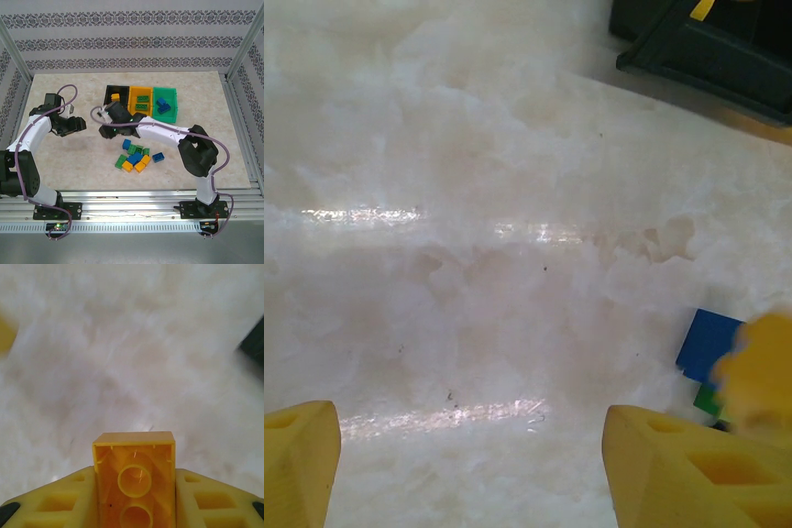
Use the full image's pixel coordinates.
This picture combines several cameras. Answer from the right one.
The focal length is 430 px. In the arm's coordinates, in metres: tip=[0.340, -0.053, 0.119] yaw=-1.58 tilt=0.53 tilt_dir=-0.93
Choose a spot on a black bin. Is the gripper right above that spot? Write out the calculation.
Black bin: pixel (717, 61)
Where the gripper would land: (368, 314)
Offset right in the image: about 0.149 m
Offset up in the image: about 0.112 m
Image right, in the arm's axes = (cos(yaw), sin(yaw)) = (cos(-1.58), sin(-1.58)) = (-0.009, -1.000)
Image up, in the arm's axes = (-sin(yaw), cos(yaw)) = (1.000, -0.009)
Move = offset right * image right + offset up * image up = 0.149 * (-0.009, -1.000) + 0.112 * (1.000, -0.009) = (0.111, -0.150) m
Target = tip + move = (0.340, -0.053) + (0.111, -0.150) = (0.451, -0.203) m
Distance to move = sqrt(0.111^2 + (-0.150)^2) = 0.187 m
Lined up (within 0.02 m)? 0.187 >= 0.02, so no
